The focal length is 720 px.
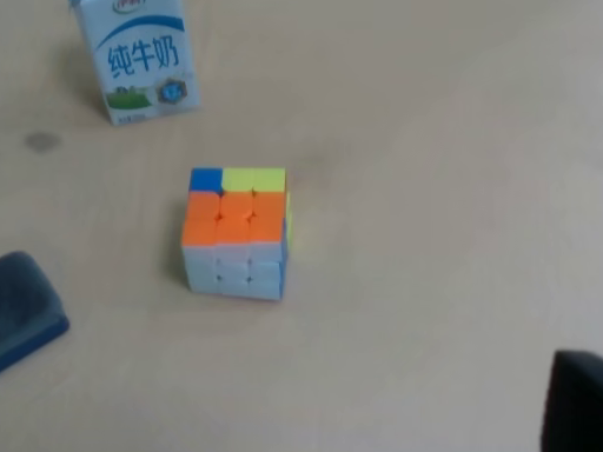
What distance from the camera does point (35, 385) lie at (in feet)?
1.314

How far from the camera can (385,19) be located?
1.946 feet

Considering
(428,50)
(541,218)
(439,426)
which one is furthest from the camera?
(428,50)

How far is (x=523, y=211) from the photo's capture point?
0.473 m

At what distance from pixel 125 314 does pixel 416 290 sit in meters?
0.175

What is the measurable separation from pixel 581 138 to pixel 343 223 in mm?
185

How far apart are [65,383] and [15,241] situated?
0.110m

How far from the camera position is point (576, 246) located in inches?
17.92

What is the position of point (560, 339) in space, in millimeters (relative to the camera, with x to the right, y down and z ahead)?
(148, 65, 415)

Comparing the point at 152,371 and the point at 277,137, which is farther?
the point at 277,137

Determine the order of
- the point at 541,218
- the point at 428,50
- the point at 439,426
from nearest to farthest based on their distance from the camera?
the point at 439,426 → the point at 541,218 → the point at 428,50

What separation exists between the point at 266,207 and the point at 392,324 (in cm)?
10.1

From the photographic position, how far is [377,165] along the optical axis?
1.635 ft

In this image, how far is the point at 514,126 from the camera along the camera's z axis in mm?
519

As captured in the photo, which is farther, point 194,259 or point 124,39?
point 124,39

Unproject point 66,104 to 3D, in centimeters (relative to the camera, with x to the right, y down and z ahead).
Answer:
(-17.2, -8.9, 53.6)

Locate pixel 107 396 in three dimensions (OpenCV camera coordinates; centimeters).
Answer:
(-10.6, 9.3, 39.6)

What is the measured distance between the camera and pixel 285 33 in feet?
1.914

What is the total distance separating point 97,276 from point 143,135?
0.394 feet

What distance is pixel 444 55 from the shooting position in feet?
1.857

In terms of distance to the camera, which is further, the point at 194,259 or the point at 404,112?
the point at 404,112

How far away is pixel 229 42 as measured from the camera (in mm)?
577

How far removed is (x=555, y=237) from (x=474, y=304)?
0.076 meters
